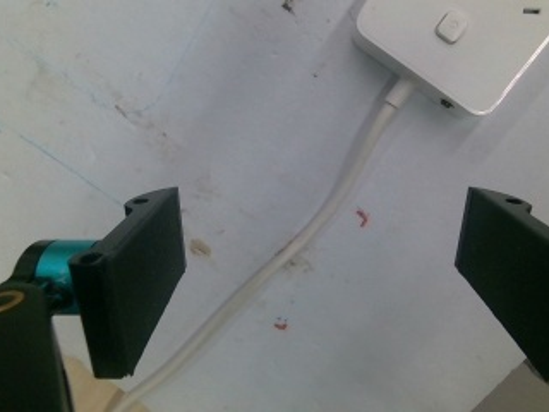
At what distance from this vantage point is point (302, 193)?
24.1 centimetres

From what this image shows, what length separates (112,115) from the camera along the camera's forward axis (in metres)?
0.25

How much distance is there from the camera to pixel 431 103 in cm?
21.7

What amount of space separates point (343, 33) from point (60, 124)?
0.20 metres

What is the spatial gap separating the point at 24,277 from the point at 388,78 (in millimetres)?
205

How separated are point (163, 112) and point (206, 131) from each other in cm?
3.1

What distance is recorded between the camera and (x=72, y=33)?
24.5cm

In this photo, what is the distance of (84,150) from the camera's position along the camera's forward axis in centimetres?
26.0

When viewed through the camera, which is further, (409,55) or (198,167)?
(198,167)

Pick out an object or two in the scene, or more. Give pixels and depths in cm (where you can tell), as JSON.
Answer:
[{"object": "square button", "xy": [450, 26], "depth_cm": 18.1}, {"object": "cord", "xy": [328, 213]}, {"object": "strip", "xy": [465, 47], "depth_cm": 18.3}]

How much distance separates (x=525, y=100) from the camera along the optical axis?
0.21m

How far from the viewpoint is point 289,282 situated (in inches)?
10.09

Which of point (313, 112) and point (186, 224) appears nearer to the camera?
point (313, 112)

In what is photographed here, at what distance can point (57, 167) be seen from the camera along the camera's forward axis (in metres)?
0.27

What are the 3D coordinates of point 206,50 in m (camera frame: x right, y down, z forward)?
(-0.042, -0.096, 0.232)

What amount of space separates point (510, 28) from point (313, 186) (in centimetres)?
13.3

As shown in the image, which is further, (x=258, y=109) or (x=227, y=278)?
(x=227, y=278)

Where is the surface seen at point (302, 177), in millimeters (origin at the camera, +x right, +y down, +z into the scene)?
(18, -18, 239)
